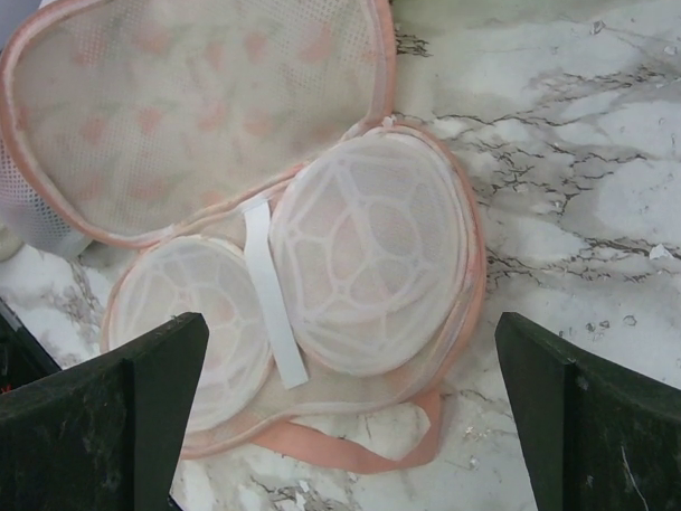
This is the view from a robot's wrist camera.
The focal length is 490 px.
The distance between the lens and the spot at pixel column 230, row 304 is 36.9 centimetres.
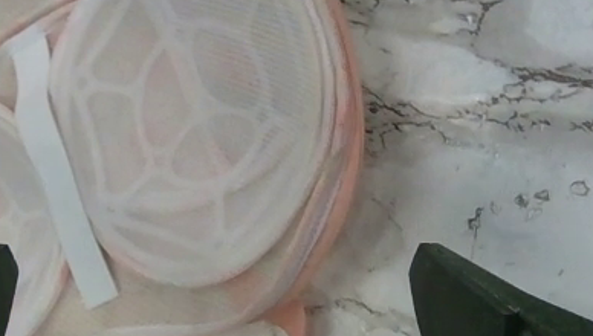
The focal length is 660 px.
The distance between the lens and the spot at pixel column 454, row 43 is 25.3 centimetres.
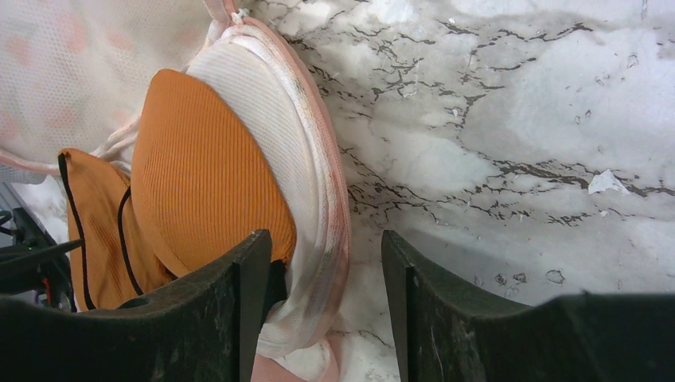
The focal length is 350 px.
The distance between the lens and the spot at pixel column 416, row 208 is 15.3 centimetres.
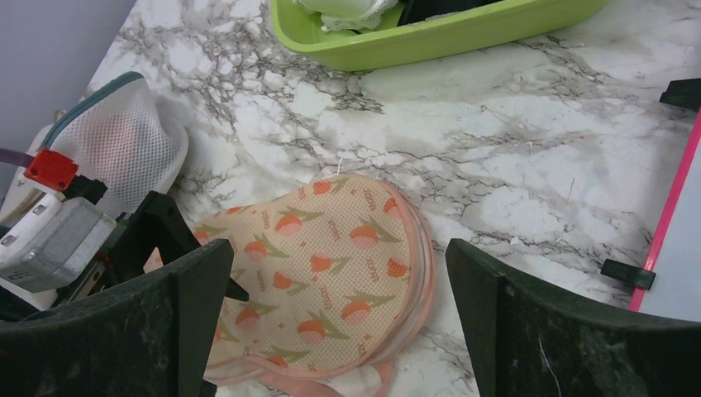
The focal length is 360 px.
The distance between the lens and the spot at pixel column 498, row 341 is 9.7 centimetres.
